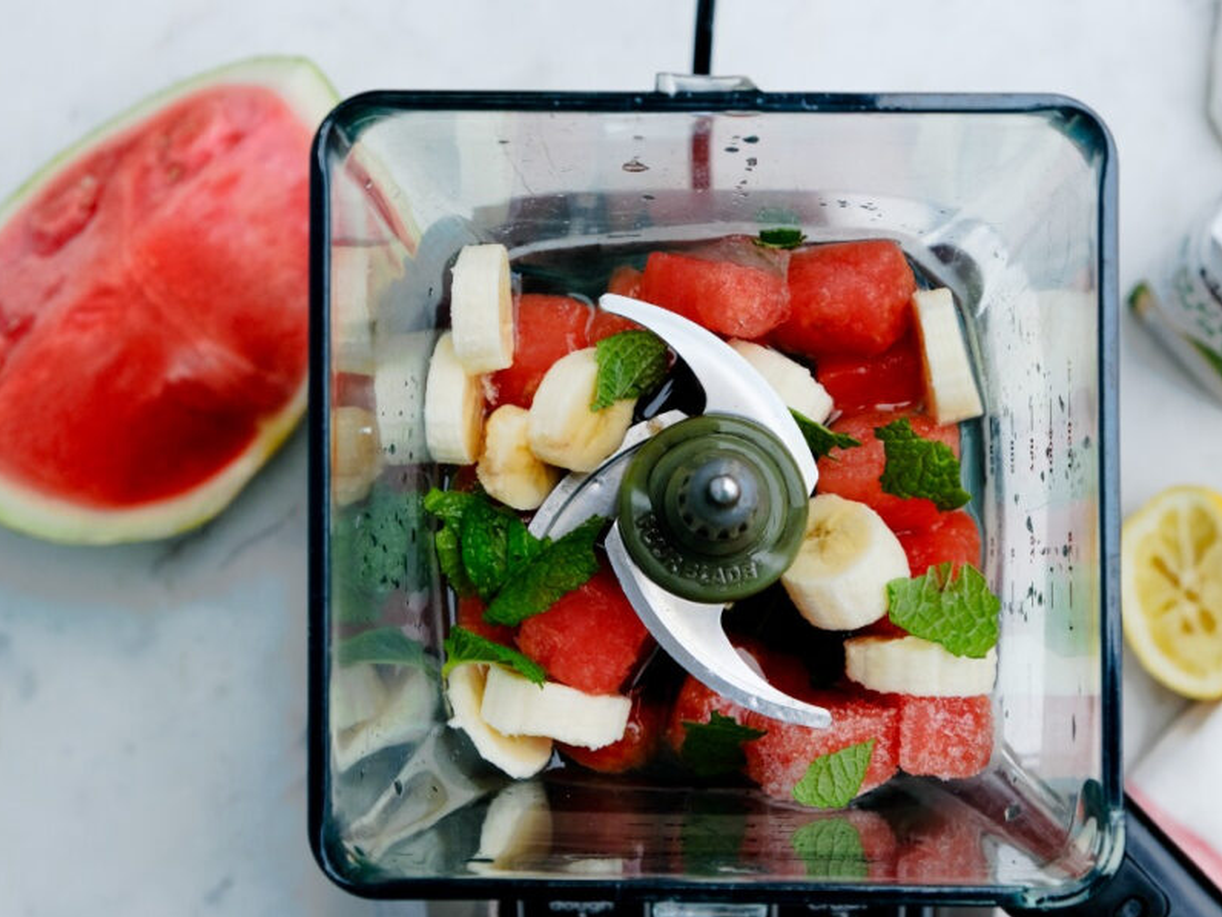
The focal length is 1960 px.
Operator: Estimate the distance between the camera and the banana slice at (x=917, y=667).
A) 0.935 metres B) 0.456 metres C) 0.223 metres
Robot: B
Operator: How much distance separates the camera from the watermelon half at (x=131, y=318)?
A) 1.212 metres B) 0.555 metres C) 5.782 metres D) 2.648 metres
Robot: B
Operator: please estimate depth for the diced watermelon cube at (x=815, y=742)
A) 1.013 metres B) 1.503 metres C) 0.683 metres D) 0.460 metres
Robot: D
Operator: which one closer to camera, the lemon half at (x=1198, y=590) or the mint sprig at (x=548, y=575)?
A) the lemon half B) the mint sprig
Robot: B
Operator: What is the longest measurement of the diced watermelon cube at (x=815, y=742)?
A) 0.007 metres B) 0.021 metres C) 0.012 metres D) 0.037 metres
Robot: D
